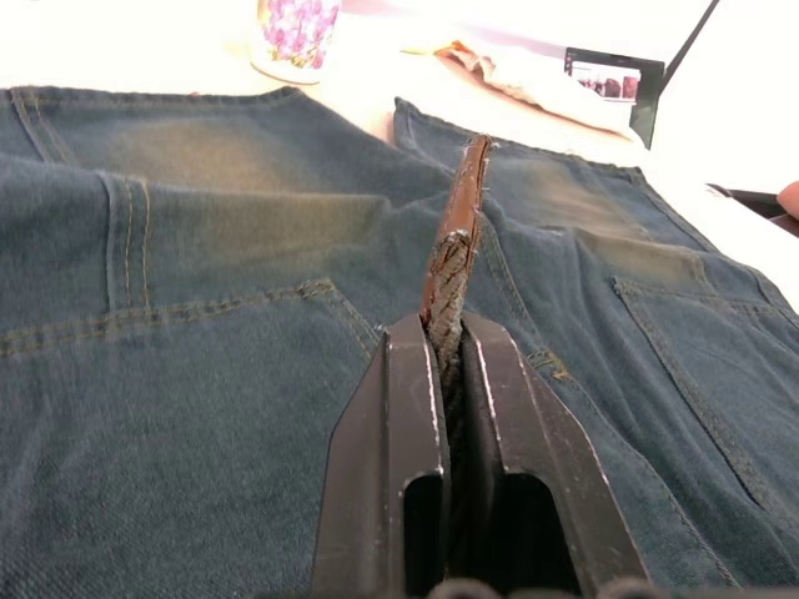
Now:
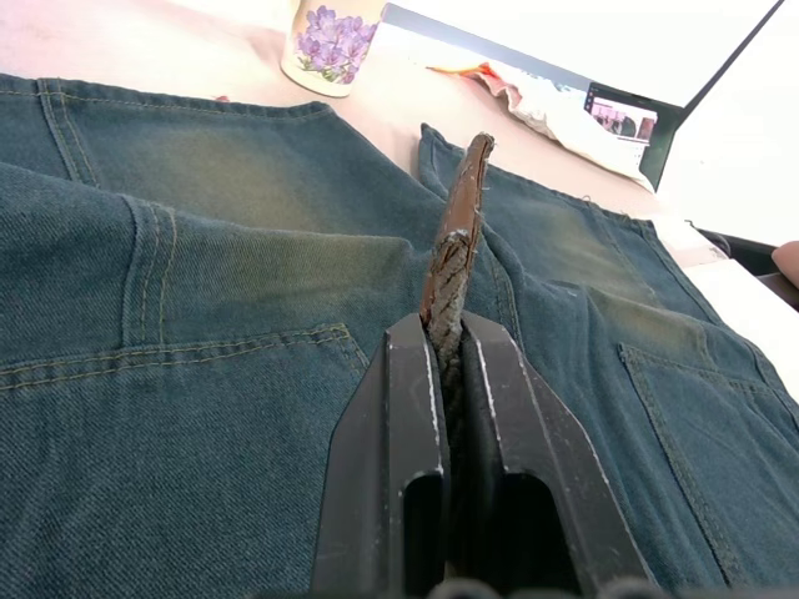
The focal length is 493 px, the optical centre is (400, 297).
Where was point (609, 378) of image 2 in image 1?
[604, 308]
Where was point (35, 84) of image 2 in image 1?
[8, 92]
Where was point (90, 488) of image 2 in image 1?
[84, 433]
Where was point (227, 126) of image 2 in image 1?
[200, 116]
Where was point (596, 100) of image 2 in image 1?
[574, 64]
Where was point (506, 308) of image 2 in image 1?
[491, 251]
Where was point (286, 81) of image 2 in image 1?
[256, 73]
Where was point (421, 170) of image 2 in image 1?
[397, 138]
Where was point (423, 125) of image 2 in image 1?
[397, 98]
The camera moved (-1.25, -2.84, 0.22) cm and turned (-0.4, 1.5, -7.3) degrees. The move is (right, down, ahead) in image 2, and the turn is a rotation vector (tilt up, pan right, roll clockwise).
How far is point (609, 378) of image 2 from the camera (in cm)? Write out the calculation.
In image 1: (604, 308)
Lens distortion: small
Corrected for the turn = (604, 308) rotated by (0.4, -1.5, 7.3) degrees = (586, 329)
Disparity in y = 329 - 378 = -49 px
Pixels from centre = 329 - 297 = 32 px
Depth = (focal length * move down - pixels from centre * move ahead) / disparity = (493 * (-2.84) - 32 * 0.22) / (-49) = (-1400.12 - 7.04) / (-49) = -1407.16 / (-49) = 28.7 cm
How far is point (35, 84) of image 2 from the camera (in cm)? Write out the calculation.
In image 1: (8, 92)
Lens distortion: small
Corrected for the turn = (8, 92) rotated by (0.4, -1.5, 7.3) degrees = (16, 33)
Disparity in y = 33 - 84 = -51 px
Pixels from centre = 33 - 297 = -264 px
Depth = (focal length * move down - pixels from centre * move ahead) / disparity = (493 * (-2.84) - (-264) * 0.22) / (-51) = (-1400.12 - (-58.08)) / (-51) = -1342.04 / (-51) = 26.3 cm
